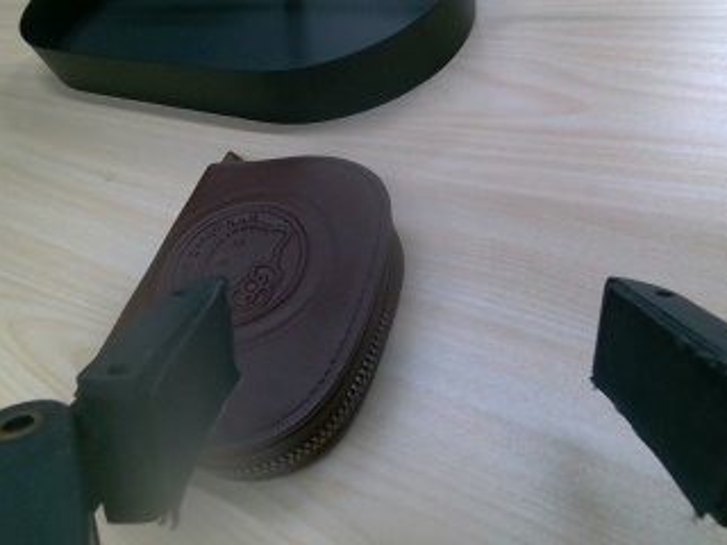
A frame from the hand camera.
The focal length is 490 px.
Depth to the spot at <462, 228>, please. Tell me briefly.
That's 17.9 cm.

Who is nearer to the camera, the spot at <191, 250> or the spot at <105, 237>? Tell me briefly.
The spot at <191, 250> is closer.

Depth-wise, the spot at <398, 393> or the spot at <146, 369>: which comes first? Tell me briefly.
Closer: the spot at <146, 369>

